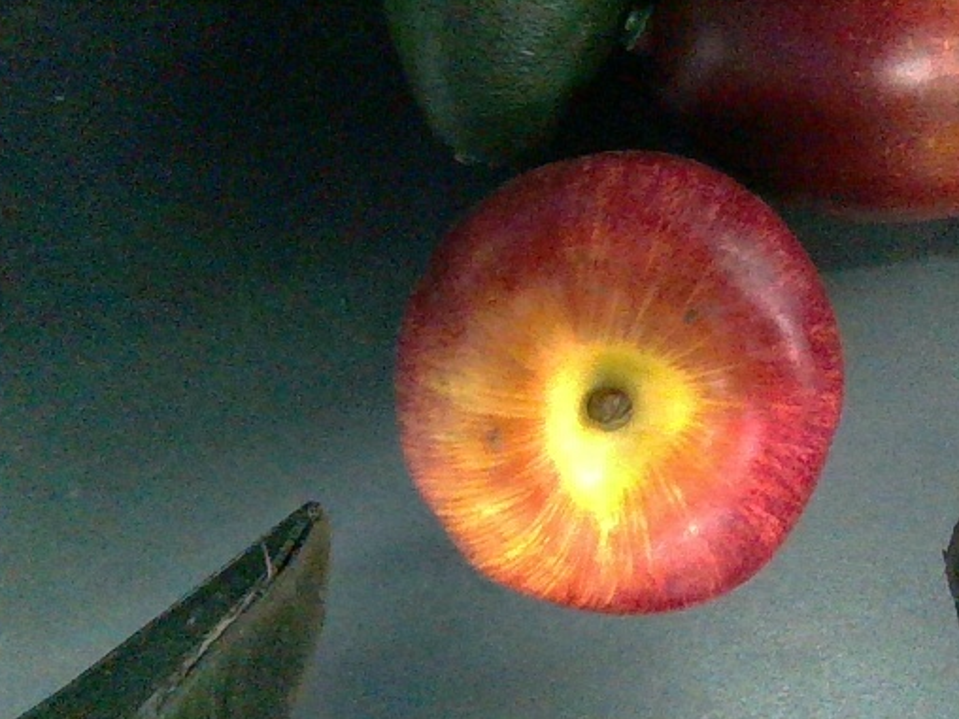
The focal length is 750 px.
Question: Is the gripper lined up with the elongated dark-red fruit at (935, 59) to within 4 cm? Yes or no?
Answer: No

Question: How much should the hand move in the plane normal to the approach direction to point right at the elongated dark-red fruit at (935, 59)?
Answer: It's 4.8 cm to the right and 5.3 cm up.

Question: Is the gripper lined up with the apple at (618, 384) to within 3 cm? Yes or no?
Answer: Yes

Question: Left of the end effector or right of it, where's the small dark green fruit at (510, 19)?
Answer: I'm going with left.

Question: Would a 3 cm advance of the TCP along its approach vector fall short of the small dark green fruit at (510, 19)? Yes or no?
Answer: Yes

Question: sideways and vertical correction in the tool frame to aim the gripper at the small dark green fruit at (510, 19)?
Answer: The alignment correction needed for the small dark green fruit at (510, 19) in the gripper's own frame is 1.9 cm to the left and 5.7 cm up.

